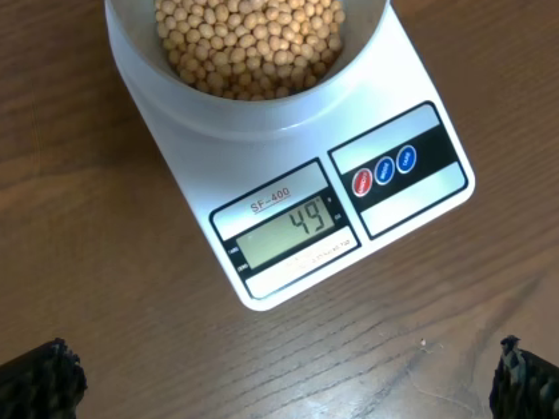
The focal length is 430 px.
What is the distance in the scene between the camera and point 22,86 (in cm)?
25.2

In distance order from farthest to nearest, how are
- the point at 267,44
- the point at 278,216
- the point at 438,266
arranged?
the point at 438,266 > the point at 278,216 > the point at 267,44

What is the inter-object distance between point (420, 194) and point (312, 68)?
9.2 cm

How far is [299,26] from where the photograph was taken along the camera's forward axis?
21.1 cm

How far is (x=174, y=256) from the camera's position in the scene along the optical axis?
0.25 metres

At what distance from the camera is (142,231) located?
0.25 m

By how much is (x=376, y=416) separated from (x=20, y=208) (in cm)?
23.7

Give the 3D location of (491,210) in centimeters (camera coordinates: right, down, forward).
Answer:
(13.1, 0.0, 26.3)

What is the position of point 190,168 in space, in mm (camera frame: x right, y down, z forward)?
(-47, -21, 231)

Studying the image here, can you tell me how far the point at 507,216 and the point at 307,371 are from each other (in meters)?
0.15

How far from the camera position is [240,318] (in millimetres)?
249

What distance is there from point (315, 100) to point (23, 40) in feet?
0.57

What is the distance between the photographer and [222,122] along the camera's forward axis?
0.676 ft

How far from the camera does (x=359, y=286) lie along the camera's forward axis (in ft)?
0.84

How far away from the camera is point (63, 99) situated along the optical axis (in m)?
0.25

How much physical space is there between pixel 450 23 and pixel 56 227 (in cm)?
26.7

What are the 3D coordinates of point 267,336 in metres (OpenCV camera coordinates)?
(-0.007, 0.074, 0.249)

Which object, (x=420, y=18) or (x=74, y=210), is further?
(x=420, y=18)

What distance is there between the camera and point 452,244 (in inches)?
10.24

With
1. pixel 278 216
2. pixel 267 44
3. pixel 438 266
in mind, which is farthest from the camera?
pixel 438 266

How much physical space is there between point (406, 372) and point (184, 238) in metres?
0.15

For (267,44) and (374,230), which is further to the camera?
(374,230)

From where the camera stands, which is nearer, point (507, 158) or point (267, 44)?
point (267, 44)
